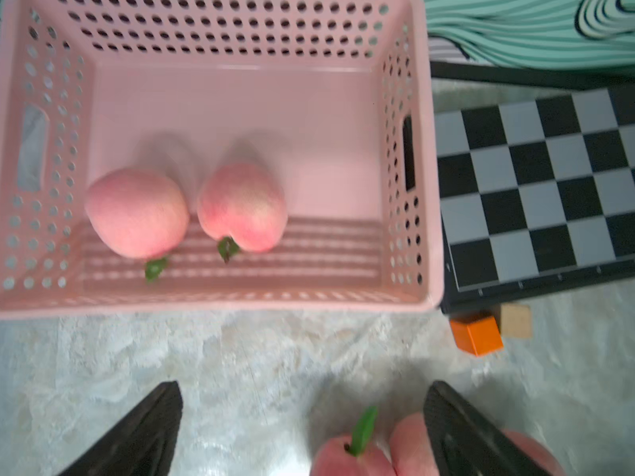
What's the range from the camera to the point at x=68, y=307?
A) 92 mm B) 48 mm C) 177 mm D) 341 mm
C) 177 mm
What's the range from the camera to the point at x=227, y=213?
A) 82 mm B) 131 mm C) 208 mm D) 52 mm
C) 208 mm
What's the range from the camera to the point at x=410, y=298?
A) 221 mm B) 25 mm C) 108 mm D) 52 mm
A) 221 mm
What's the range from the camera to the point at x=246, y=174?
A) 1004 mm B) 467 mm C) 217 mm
C) 217 mm
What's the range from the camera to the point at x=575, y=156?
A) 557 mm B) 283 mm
B) 283 mm
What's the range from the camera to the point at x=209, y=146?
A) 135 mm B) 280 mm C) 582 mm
B) 280 mm
